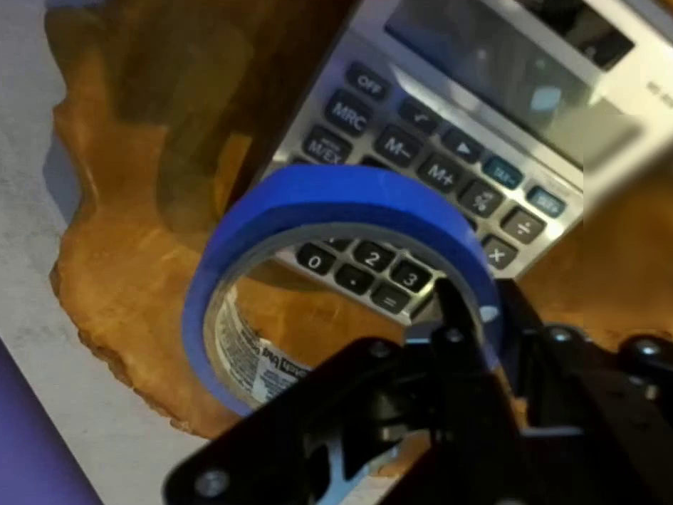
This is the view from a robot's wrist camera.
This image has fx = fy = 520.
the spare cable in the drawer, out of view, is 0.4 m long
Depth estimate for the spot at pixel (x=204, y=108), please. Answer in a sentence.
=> Seen from the camera, the spot at pixel (x=204, y=108) lies at a depth of 7.0 in.
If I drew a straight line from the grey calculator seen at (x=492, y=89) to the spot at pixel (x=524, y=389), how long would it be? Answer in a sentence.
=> Going straight from the grey calculator seen at (x=492, y=89) to the spot at pixel (x=524, y=389) covers 3.5 in.
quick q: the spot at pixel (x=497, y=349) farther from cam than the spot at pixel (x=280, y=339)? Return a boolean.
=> false
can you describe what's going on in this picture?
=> a black gripper is reaching in near a roll of blue tape, which sits in front of a silver calculator with dark buttons. they're over a brown, wavy-edged surface that looks like wood, with a pale grey surface around it. there's also something purple in the bottom left corner.
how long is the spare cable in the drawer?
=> the spare cable is 0.4 m long.
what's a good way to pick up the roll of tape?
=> pinch the ring's wall gently
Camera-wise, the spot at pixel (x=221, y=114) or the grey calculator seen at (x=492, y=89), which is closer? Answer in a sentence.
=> For the spot at pixel (x=221, y=114) versus the grey calculator seen at (x=492, y=89), closer to the camera is the grey calculator seen at (x=492, y=89).
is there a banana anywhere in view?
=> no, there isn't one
